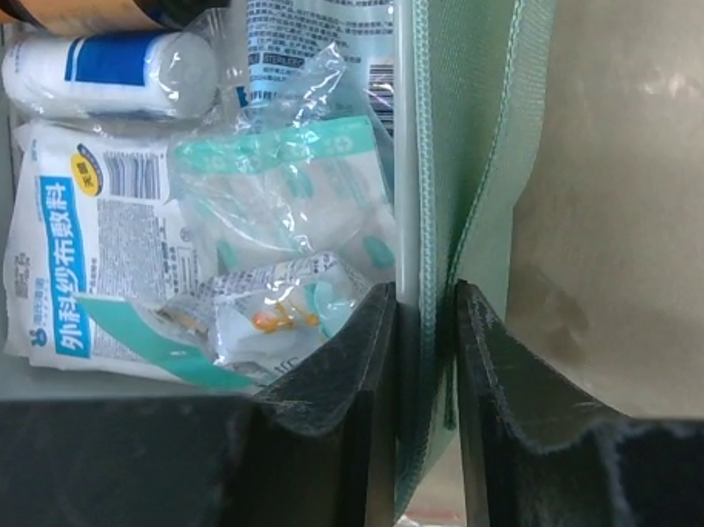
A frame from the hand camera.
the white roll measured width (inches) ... 1.0
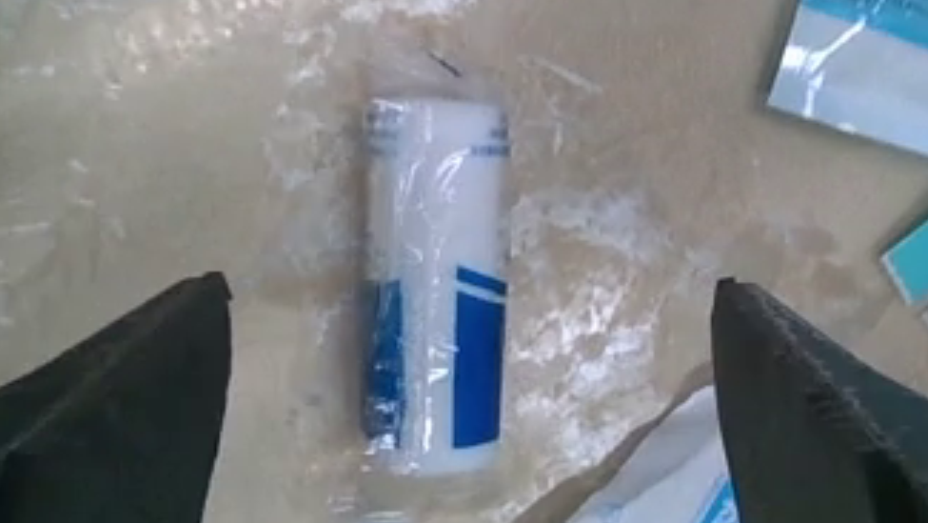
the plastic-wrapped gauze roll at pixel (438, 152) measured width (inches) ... 1.2
